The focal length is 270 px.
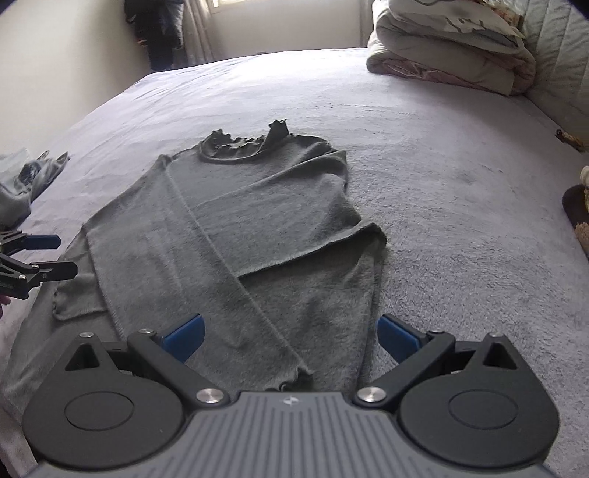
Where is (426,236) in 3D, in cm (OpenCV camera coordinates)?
(12.2, -1.1, 22.5)

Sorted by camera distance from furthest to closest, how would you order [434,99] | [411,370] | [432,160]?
1. [434,99]
2. [432,160]
3. [411,370]

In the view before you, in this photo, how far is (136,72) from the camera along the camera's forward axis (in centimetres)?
182.3

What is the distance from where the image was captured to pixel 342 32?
1777 millimetres

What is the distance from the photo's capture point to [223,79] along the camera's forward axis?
85.2 cm

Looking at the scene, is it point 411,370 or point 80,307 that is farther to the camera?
point 80,307

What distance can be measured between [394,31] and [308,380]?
2.720ft

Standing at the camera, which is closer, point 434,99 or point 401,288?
point 401,288

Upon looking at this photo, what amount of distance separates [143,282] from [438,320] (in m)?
0.246

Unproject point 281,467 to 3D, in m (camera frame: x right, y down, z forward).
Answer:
(-0.001, 0.038, 0.036)

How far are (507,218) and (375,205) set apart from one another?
152mm

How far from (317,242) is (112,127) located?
0.874 metres

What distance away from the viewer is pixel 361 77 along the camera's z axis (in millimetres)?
630

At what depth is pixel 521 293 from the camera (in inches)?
6.53

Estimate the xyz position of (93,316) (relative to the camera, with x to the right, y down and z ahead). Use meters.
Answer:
(-0.187, 0.065, 0.206)

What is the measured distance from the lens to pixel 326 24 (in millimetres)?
1753

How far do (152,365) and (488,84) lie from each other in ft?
3.048

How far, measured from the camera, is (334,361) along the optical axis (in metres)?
0.160

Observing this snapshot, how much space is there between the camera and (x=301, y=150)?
0.342m

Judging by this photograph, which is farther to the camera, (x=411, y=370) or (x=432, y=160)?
(x=432, y=160)

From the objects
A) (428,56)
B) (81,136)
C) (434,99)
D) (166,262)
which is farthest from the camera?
(81,136)

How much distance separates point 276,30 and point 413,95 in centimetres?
216.0

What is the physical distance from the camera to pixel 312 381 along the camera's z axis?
0.512 feet
